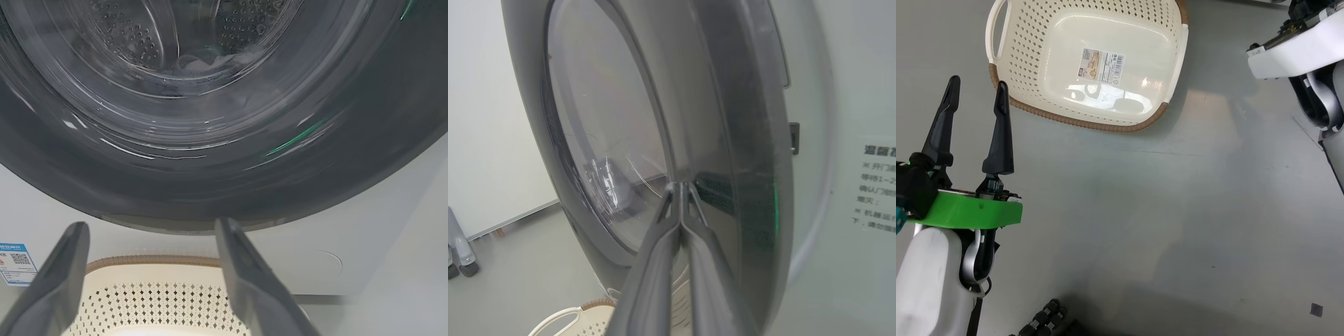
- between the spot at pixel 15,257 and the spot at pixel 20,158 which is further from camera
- the spot at pixel 15,257
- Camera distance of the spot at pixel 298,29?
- 32.9cm
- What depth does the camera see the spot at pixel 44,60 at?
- 30.2cm
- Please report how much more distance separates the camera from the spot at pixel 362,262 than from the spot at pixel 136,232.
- 8.2cm
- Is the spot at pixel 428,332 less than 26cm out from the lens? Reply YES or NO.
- NO
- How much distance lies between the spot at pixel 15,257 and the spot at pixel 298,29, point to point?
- 47.7cm
